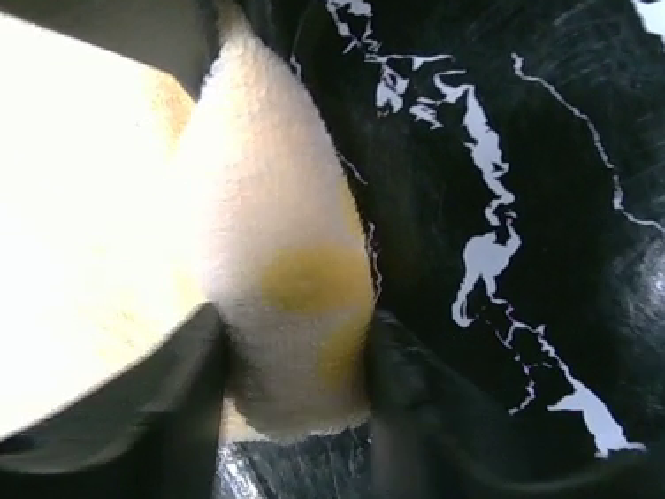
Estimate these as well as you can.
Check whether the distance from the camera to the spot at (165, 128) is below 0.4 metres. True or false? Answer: true
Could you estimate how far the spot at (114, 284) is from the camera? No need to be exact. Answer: 0.17 metres
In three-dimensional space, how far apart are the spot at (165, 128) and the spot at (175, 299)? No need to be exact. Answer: 0.04 metres
